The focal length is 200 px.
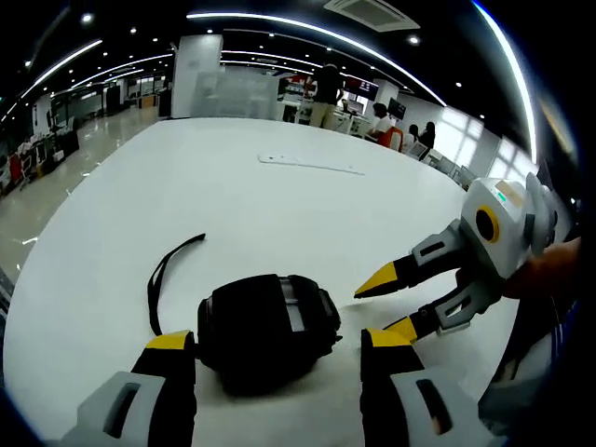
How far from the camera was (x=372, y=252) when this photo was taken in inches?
9.71

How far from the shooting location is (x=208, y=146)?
434mm

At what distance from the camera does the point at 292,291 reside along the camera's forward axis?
0.092m

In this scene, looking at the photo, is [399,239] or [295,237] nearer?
[295,237]

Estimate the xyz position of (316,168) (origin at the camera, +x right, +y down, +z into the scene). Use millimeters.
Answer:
(61, -151, 415)

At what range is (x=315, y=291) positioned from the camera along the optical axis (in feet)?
0.322

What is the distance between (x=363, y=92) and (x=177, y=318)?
622.0cm

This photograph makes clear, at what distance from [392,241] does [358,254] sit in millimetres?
79

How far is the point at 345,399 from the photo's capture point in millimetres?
115

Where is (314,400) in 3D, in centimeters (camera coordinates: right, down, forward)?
(2.0, 12.9, 11.4)

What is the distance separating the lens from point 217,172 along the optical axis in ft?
1.100

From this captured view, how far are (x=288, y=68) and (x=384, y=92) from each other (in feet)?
9.617

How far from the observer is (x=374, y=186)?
40.7cm

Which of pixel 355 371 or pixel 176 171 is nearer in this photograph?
pixel 355 371

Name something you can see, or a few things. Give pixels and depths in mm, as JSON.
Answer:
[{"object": "case", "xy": [264, 327], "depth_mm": 80}]

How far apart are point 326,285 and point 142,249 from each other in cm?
21.7

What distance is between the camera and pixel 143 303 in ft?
0.476

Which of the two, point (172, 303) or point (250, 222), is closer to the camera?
point (172, 303)
